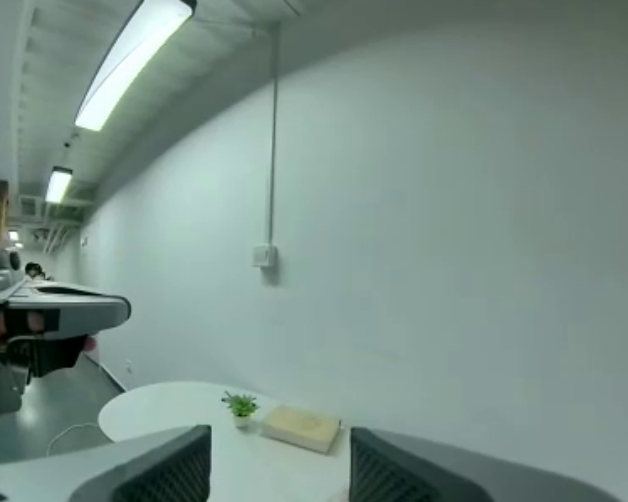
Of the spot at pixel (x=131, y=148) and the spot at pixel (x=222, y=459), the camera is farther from the spot at pixel (x=131, y=148).
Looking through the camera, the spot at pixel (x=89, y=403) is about one hundred fifty-six centimetres away.
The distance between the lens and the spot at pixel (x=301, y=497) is thirty-nine centimetres.
